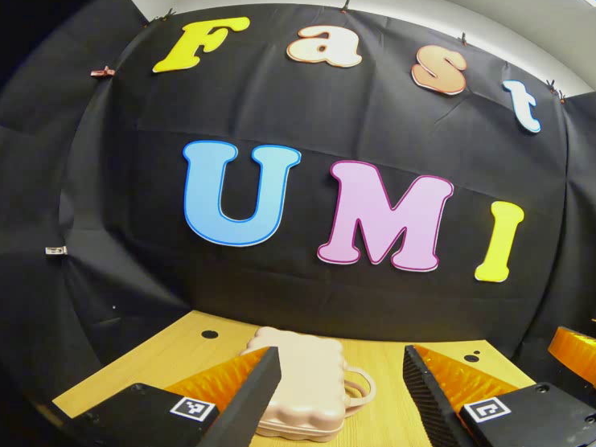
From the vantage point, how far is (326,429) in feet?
0.942

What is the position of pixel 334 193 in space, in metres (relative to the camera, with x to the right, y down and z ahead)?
(0.095, -0.090, 0.664)

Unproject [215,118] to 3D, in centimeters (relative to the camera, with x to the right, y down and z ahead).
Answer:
(-24.9, -33.9, 66.2)

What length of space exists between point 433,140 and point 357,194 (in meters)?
0.312

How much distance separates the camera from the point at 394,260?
66.1cm

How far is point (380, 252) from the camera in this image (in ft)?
2.169

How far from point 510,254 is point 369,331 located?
0.569 m

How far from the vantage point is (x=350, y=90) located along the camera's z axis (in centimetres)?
66.4

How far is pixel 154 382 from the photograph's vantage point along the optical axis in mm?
392

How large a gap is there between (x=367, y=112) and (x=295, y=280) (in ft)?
1.912

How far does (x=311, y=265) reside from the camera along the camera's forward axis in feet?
2.253

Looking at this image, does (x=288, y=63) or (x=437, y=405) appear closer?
(x=437, y=405)

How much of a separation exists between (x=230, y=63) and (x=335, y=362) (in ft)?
3.182

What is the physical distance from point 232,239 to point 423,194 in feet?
1.781

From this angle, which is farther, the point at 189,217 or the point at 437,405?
the point at 189,217

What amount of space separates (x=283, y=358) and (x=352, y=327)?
0.357 meters

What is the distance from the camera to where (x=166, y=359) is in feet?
1.608

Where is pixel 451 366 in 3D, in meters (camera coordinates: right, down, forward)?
(0.076, 0.085, 0.096)

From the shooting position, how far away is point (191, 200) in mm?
673

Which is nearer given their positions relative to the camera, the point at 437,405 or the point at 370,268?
the point at 437,405

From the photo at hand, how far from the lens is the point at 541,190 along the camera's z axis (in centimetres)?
63.3
